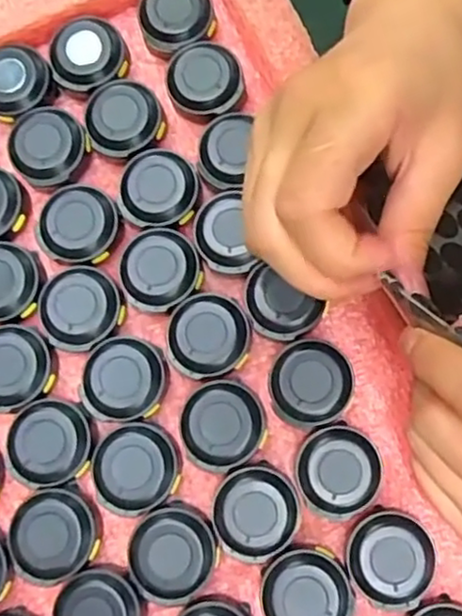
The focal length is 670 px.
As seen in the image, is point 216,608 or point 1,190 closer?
point 216,608

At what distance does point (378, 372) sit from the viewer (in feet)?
0.79

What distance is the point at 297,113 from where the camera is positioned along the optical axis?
0.19 meters

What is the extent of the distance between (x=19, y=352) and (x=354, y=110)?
0.470ft

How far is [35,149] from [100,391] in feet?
0.31

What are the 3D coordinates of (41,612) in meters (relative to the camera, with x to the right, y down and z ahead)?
(-0.064, 0.104, 0.236)

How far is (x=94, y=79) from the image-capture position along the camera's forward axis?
0.26 meters

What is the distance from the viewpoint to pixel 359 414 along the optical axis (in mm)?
238

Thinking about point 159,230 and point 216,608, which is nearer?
point 216,608

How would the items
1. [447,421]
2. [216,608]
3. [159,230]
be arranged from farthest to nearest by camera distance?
[159,230], [216,608], [447,421]

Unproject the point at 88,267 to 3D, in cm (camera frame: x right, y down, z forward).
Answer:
(-5.2, -1.5, 24.7)

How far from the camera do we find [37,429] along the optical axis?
0.24m

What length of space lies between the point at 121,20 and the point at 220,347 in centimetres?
14.3

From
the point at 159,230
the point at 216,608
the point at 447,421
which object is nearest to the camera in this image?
the point at 447,421

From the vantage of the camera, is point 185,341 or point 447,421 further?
point 185,341

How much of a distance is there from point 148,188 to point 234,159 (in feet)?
0.11

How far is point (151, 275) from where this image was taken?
0.787 ft

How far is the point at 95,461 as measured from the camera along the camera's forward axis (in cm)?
23.8

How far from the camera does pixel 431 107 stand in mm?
189

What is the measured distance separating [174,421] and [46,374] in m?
0.05

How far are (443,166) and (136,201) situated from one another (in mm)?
109

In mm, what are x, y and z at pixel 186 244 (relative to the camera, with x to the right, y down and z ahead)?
(-16, -24, 246)

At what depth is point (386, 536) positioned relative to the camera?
220 millimetres
